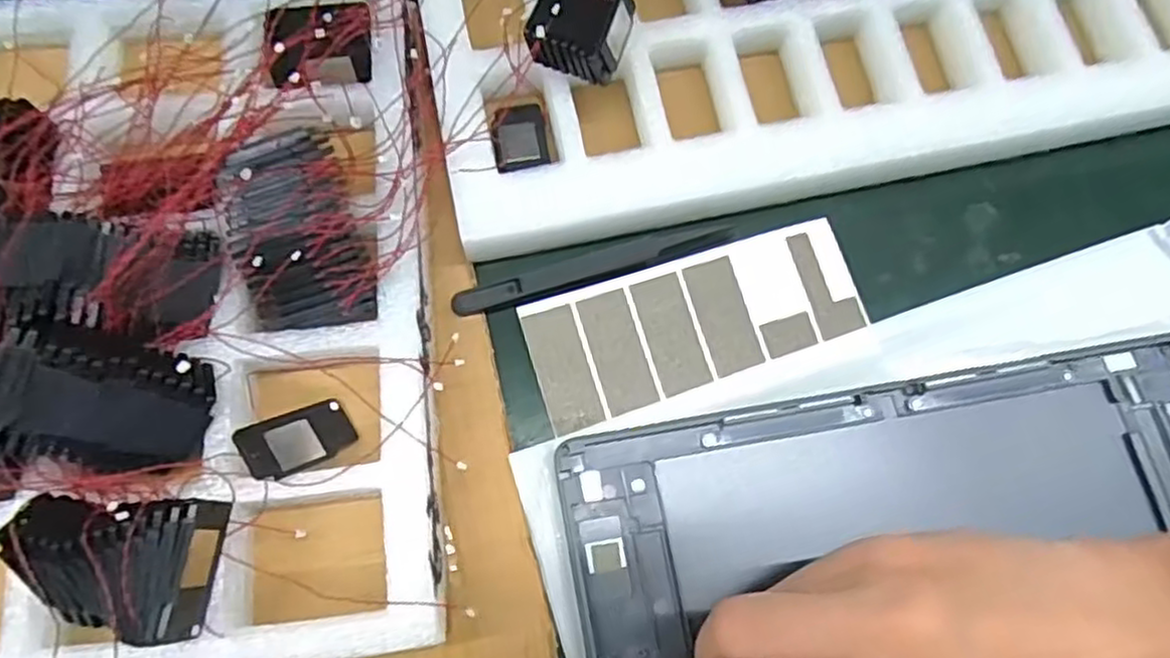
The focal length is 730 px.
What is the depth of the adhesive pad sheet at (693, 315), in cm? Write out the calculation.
Opposite edges: (533, 373), (850, 274)
True size across the view ≈ 12.8 cm
Size in pixels = √((850 - 533)² + (373 - 274)²) = 332 px
Depth = focal length · true size / size in pixels = 730 · 12.8 / 332 = 28.1 cm
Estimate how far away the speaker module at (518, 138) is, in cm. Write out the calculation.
Opposite edges: (514, 105), (525, 169)
True size across the view ≈ 2.6 cm
Size in pixels = √((525 - 514)² + (169 - 105)²) = 65 px
Depth = focal length · true size / size in pixels = 730 · 2.6 / 65 = 29.2 cm
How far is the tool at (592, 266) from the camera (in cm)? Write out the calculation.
Opposite edges: (451, 310), (730, 226)
True size across the view ≈ 11.4 cm
Size in pixels = √((730 - 451)² + (310 - 226)²) = 291 px
Depth = focal length · true size / size in pixels = 730 · 11.4 / 291 = 28.6 cm
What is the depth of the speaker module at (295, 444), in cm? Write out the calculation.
Opposite edges: (243, 460), (350, 420)
True size across the view ≈ 3.9 cm
Size in pixels = √((350 - 243)² + (460 - 420)²) = 114 px
Depth = focal length · true size / size in pixels = 730 · 3.9 / 114 = 25.0 cm
